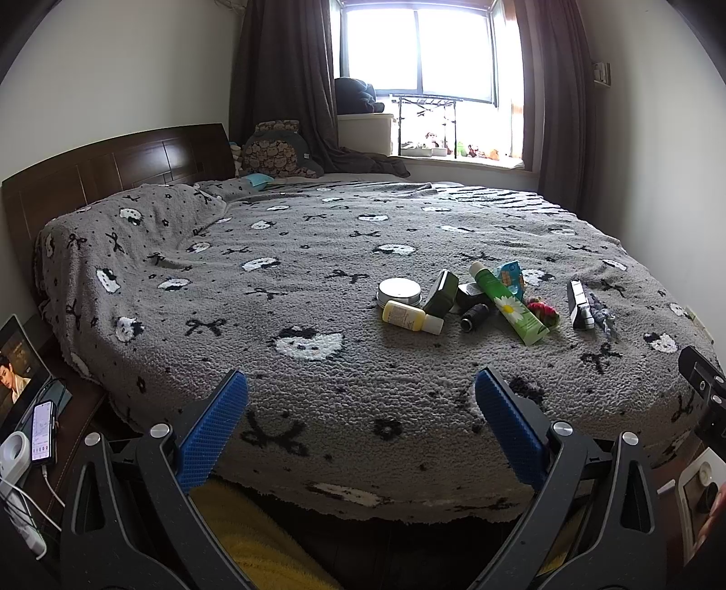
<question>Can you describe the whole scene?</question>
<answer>A bed with a grey patterned cover fills most of a bedroom, with a group of small items lying on top of it. Behind it is a bright window with dark curtains, and two dark gripper jaws with blue pads reach in from the bottom of the view.</answer>
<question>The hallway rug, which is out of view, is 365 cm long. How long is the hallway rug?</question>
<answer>The hallway rug is 365 cm long.</answer>
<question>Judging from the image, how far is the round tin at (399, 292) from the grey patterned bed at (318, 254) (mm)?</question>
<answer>285 mm</answer>
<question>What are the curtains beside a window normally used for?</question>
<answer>Blocking light and giving privacy</answer>
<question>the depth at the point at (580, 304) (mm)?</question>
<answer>353 mm</answer>
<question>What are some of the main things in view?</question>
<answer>Bed, window, curtains, tube, round tin, phone, gripper jaws</answer>
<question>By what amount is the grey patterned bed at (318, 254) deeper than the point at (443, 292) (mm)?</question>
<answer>264 mm</answer>
